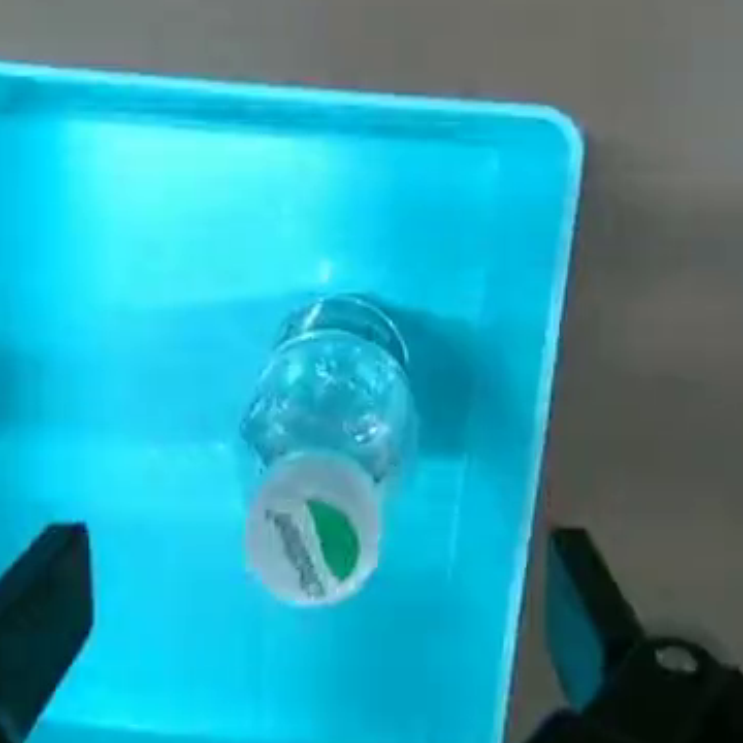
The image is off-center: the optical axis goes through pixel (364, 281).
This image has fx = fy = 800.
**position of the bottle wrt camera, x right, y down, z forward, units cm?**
[-1.0, 3.9, 23.1]

